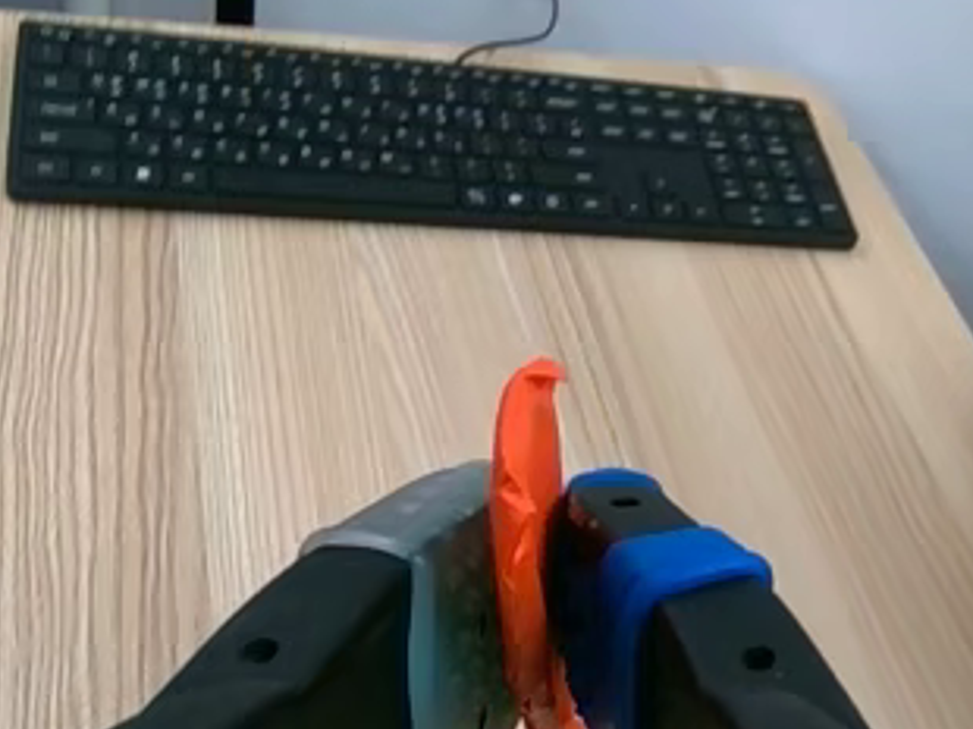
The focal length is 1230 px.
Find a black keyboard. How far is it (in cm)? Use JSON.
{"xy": [127, 117], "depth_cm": 55.7}
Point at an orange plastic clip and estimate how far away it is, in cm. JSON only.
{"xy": [525, 494], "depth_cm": 11.7}
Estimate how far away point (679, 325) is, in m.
0.594
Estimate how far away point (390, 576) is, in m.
0.099
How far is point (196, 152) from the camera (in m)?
0.557
